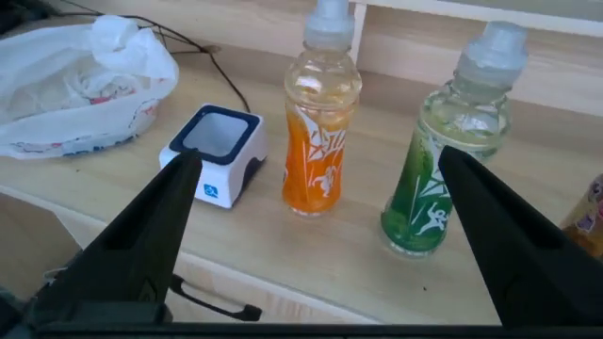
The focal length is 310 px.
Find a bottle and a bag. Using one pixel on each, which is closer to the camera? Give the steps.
Bottle: at (464, 122), depth ≈ 22.1 cm
Bag: at (89, 74), depth ≈ 57.4 cm
Compare the depths: 22.1 < 57.4
Answer: bottle
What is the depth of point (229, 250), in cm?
33.6
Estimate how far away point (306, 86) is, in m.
0.252
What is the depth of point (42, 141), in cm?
40.5
